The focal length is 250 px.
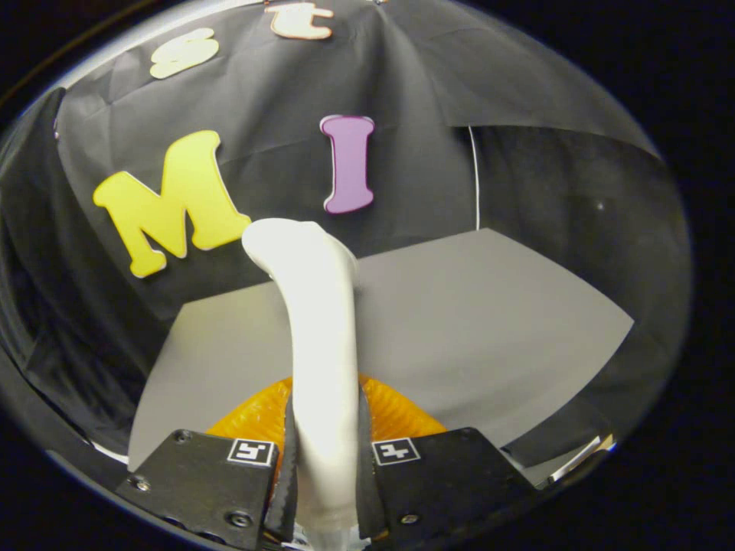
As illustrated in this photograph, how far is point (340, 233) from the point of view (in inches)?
26.07

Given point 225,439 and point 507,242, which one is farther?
point 507,242

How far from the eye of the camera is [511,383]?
0.528 feet

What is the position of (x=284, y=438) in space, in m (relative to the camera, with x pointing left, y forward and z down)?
(0.029, 0.072, 0.071)

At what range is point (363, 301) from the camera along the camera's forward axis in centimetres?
29.1

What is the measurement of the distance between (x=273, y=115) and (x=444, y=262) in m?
0.50

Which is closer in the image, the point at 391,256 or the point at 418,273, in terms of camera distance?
the point at 418,273

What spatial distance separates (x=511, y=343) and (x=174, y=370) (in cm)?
35.5

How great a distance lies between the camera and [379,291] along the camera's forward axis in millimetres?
301

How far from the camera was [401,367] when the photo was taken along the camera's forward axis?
0.649 feet

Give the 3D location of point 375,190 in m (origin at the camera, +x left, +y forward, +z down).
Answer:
(-0.028, 0.643, -0.261)

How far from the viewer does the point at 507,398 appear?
0.15m

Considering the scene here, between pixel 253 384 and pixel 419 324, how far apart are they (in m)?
0.17

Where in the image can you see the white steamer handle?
(316, 344)

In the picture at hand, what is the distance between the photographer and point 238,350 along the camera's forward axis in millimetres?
233

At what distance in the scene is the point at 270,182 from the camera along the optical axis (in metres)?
0.51

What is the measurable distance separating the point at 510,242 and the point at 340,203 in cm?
42.2

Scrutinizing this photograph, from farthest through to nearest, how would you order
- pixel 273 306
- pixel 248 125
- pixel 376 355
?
pixel 248 125 > pixel 273 306 > pixel 376 355
